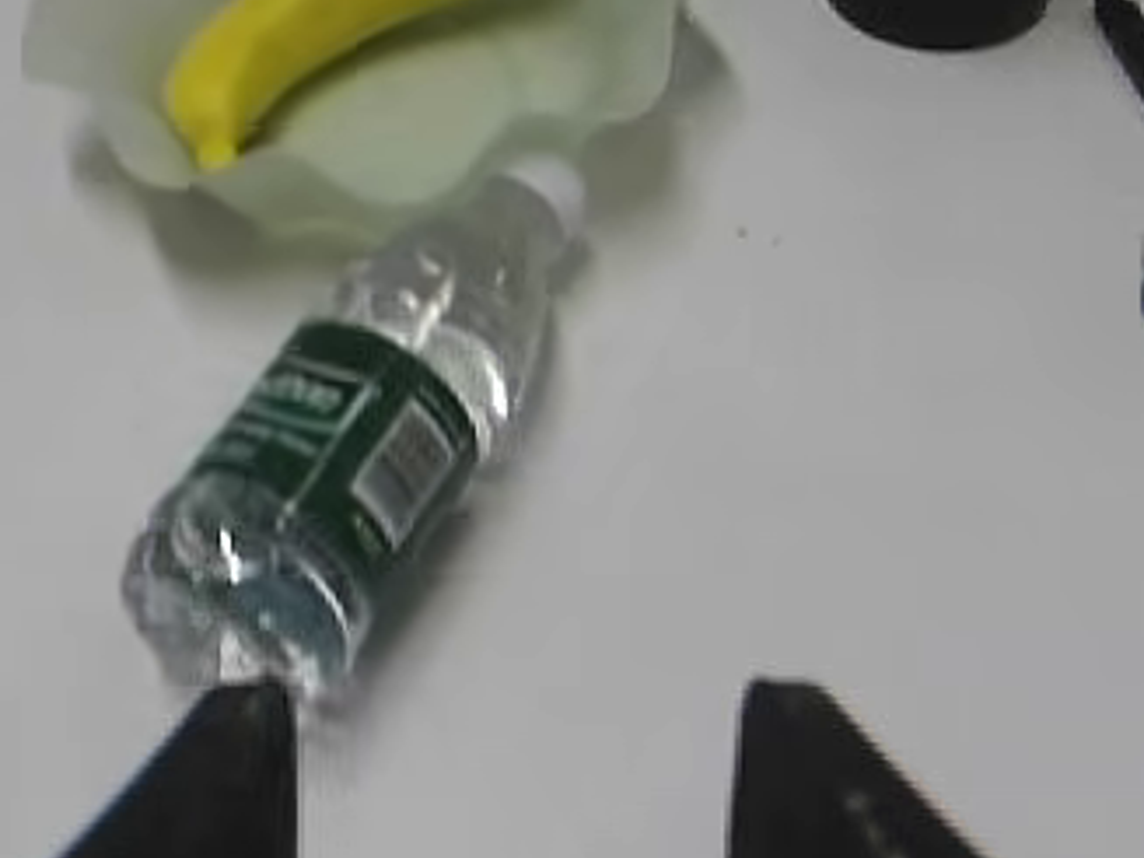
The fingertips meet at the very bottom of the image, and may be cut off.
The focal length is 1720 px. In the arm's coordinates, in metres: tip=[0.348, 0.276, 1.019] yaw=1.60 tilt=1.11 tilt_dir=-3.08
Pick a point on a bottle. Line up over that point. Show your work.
Bottle: at (264, 565)
Where the gripper would land: below the picture
Gap right in the picture ≈ -0.060 m
Gap up in the picture ≈ 0.164 m
Picture right, in the arm's axes = (cos(yaw), sin(yaw)) = (cos(1.60), sin(1.60)) = (-0.029, 1.000)
Picture up, in the arm's axes = (-sin(yaw), cos(yaw)) = (-1.000, -0.029)
Move = gap right * picture right + gap up * picture up = -0.060 * (-0.029, 1.000) + 0.164 * (-1.000, -0.029) = (-0.162, -0.065) m
Goal = tip + move = (0.348, 0.276) + (-0.162, -0.065) = (0.186, 0.211) m
Length of the move = sqrt((-0.162)^2 + (-0.065)^2) = 0.175 m
Lined up before moving (within 0.02 m)? 0.175 >= 0.02, so no
